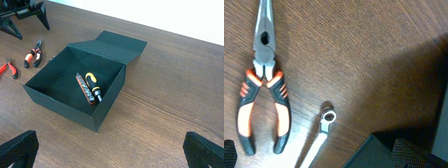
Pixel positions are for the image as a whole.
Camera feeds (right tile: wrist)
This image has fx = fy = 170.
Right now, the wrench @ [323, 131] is 9.6 cm from the gripper tips.
